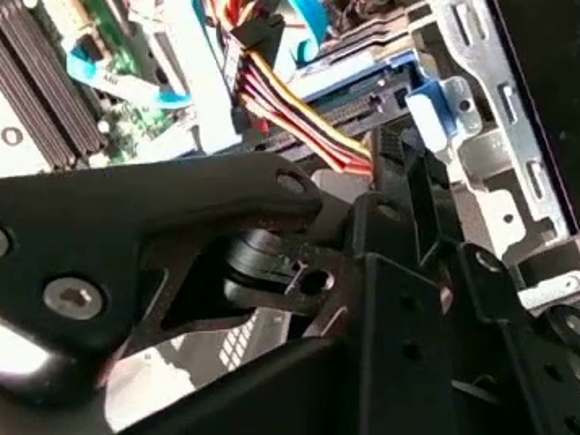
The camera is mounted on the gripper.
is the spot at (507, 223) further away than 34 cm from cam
No
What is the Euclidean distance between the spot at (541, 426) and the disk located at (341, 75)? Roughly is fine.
13 cm
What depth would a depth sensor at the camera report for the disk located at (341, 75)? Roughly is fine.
18 cm
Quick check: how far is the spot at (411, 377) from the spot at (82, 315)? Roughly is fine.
4 cm
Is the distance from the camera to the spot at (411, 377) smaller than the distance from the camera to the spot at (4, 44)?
Yes
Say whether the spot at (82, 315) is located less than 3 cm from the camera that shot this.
No
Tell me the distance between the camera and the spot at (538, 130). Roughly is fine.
16 cm
